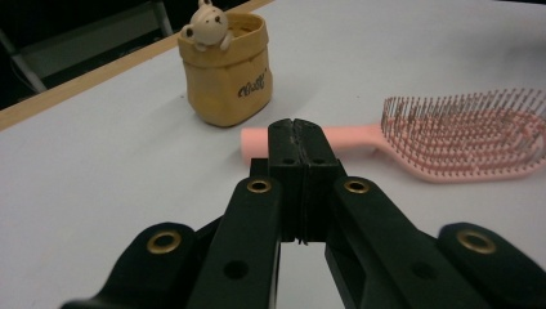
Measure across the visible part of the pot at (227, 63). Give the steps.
Actual size: about 7.3 cm
Edges: (185, 66), (268, 58)
Size in the image = sqrt((268 - 185)^2 + (66 - 58)^2) = 83 px
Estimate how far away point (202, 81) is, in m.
0.236
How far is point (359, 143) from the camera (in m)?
0.208
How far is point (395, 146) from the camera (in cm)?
20.5
